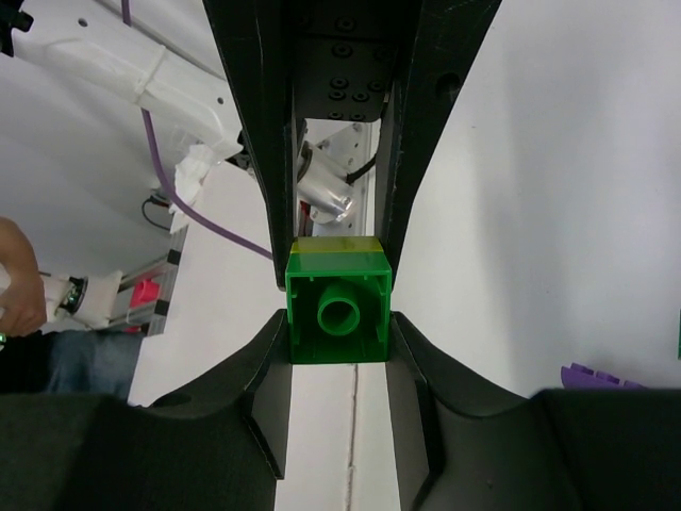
<question>Point (x=426, y=200): how much farther than point (x=368, y=88)?
Options: 53.8 cm | 28.9 cm</question>
<answer>28.9 cm</answer>
<question>Point (x=19, y=43) closer than 10 cm to the lens?
Options: Yes | No</question>
<answer>No</answer>
<question>Which is more close to camera, point (x=655, y=346) or point (x=89, y=109)?
Options: point (x=89, y=109) | point (x=655, y=346)</question>
<answer>point (x=655, y=346)</answer>
<question>Looking at this photo, is point (x=627, y=17) farther from the camera than point (x=128, y=376)?
Options: No | Yes</question>
<answer>No</answer>
<question>Point (x=128, y=376) and point (x=655, y=346): distance?
Options: 296.5 cm | 140.7 cm | 204.2 cm | 96.9 cm</question>
<answer>96.9 cm</answer>
<question>How far does point (x=627, y=17) sit from point (x=19, y=43)?
Options: 100.5 cm | 50.0 cm</question>
<answer>50.0 cm</answer>
